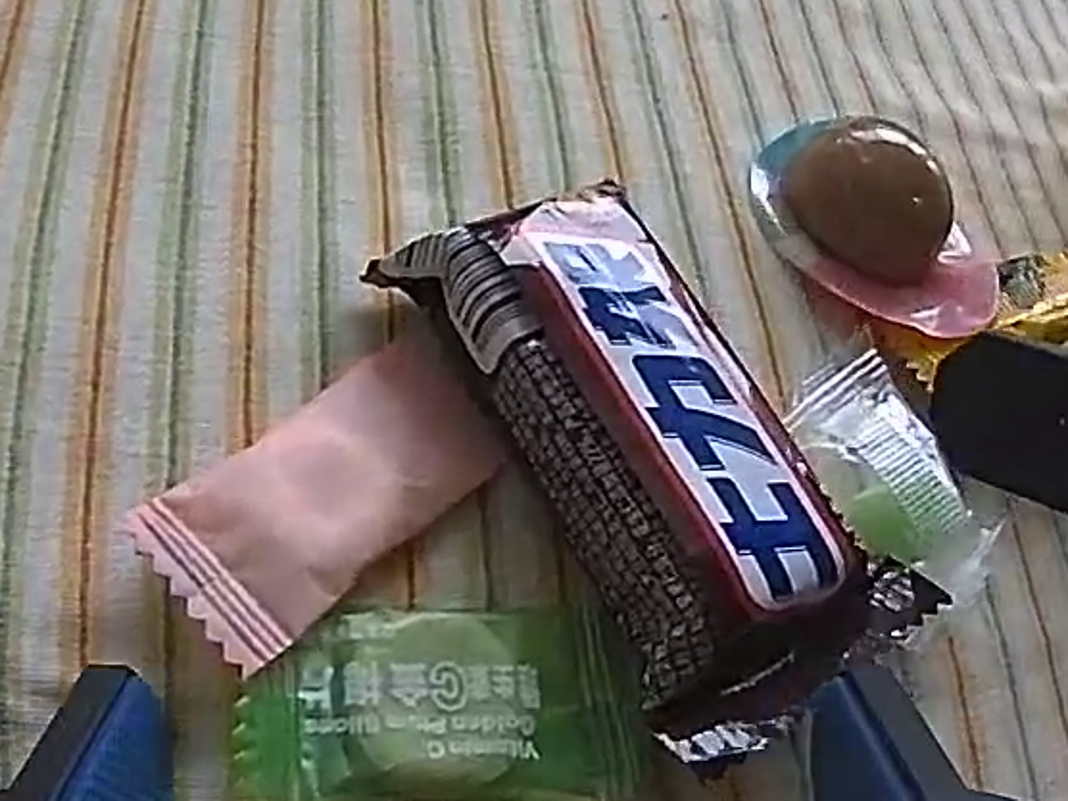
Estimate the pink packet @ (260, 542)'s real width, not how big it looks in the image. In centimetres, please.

about 2.0 cm

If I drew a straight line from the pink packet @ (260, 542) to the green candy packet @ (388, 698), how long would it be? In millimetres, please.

about 22 mm

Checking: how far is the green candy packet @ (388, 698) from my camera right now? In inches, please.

about 4.8 in

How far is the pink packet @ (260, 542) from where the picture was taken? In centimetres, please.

about 12.4 cm

